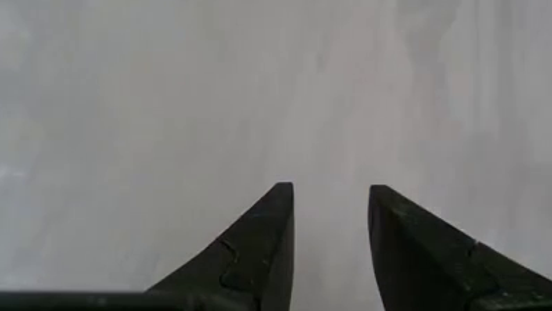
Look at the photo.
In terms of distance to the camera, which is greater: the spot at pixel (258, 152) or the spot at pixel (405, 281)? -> spot at pixel (258, 152)
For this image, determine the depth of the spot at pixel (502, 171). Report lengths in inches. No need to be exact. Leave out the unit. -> 7
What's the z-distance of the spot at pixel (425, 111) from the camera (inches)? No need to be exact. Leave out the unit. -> 7
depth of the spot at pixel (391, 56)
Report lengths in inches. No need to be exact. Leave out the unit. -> 8
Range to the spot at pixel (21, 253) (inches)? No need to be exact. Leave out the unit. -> 7
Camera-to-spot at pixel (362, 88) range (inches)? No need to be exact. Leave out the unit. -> 8
